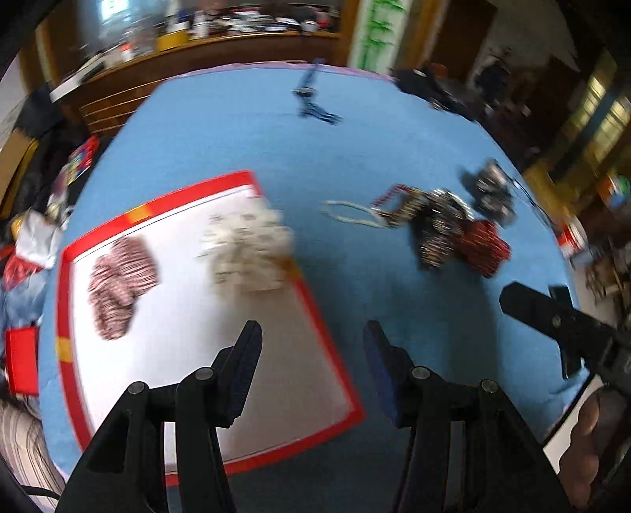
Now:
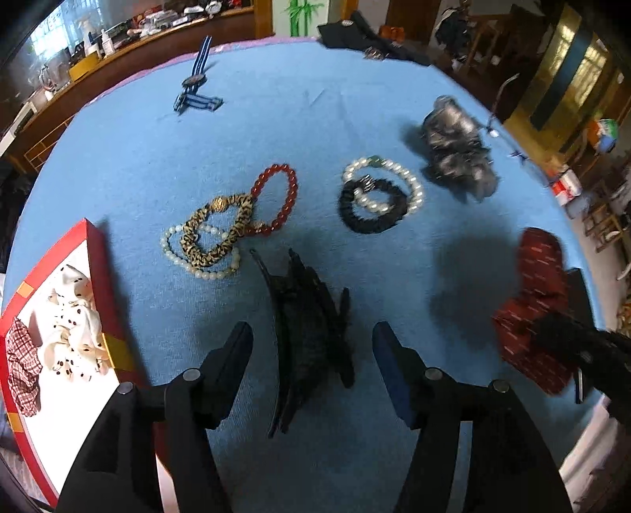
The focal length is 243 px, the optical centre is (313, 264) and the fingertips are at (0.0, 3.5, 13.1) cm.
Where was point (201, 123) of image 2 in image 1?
[325, 132]
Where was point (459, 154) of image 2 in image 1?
[495, 197]
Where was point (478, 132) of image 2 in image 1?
[507, 184]
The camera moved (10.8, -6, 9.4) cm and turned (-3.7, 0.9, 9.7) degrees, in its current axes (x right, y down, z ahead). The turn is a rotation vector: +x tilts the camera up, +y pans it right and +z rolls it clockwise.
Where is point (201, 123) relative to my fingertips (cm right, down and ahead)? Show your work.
In image 1: (325, 132)
Lens distortion: too large to triangulate
Estimated depth ~ 23.1 cm
Right of the camera ~ -13.3 cm
Down from the camera ~ -16.7 cm
Offset = (right, down, depth) - fingertips = (-13.3, -16.7, 23.1) - (0.0, 3.5, 13.1) = (-13.3, -20.2, 10.0) cm
Between the fingers? no
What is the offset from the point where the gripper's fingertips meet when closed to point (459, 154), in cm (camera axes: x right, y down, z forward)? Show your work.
In image 1: (495, 197)
Lens distortion: too large to triangulate
Estimated depth ~ 17.8 cm
Right of the camera ~ 13.5 cm
Down from the camera ~ -10.1 cm
Offset = (right, down, depth) - fingertips = (13.5, -10.1, 17.8) - (0.0, 3.5, 13.1) = (13.5, -13.6, 4.7) cm
Between the fingers? no
